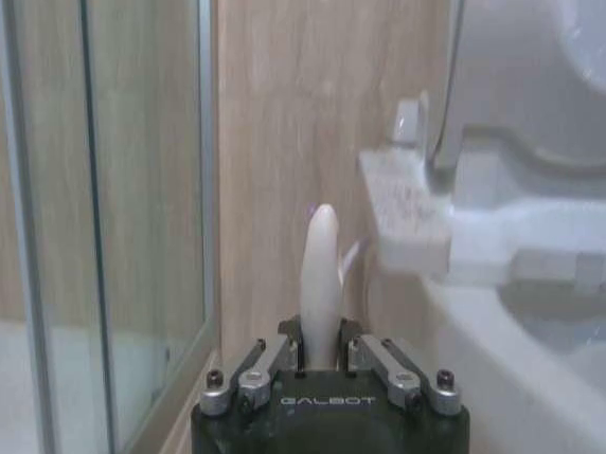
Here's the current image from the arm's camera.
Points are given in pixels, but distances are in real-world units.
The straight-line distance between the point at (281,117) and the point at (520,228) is 48.2cm.
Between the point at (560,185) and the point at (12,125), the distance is 56.1cm.
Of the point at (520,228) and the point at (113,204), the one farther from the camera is the point at (113,204).
